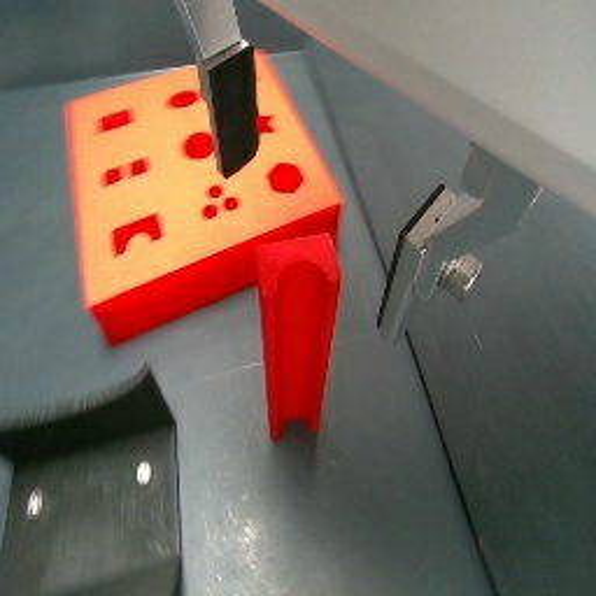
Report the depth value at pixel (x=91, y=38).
49.0 centimetres.
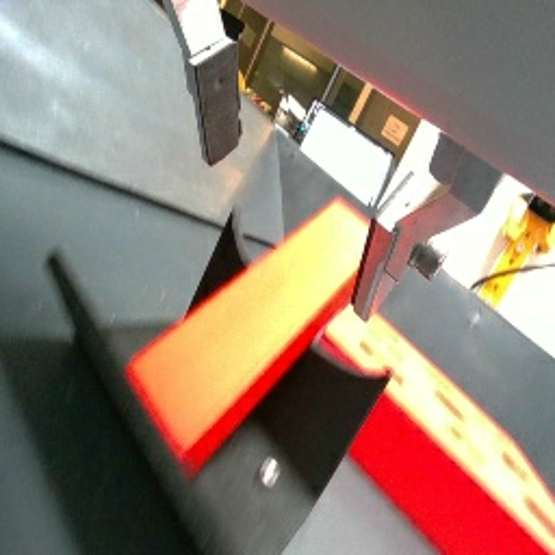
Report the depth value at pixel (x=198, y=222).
45.0 centimetres.
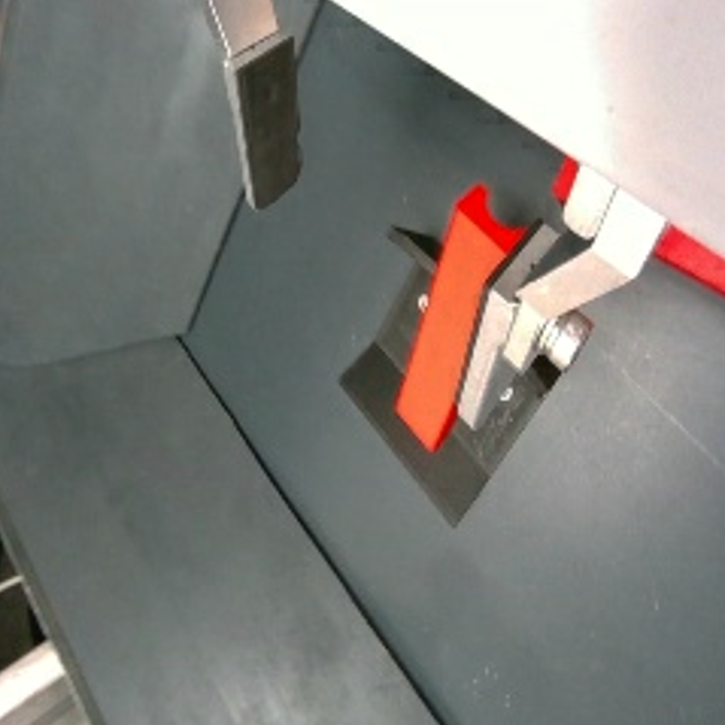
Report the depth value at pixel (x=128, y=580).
40.9 centimetres.
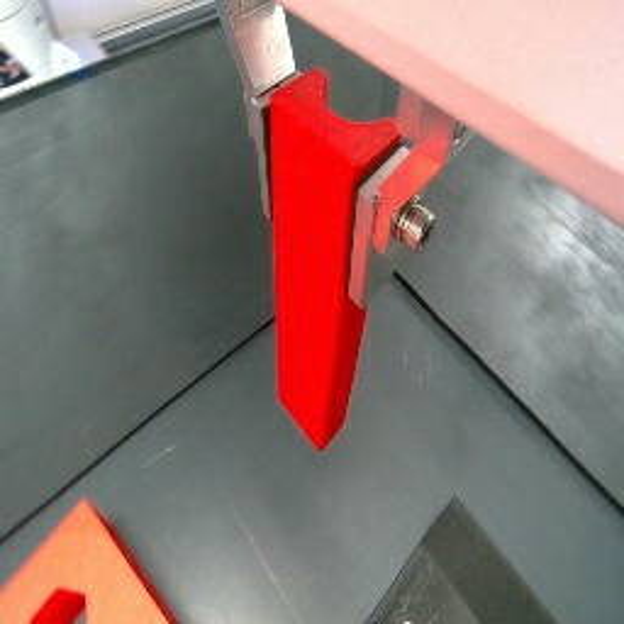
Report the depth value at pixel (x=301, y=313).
17.3 centimetres.
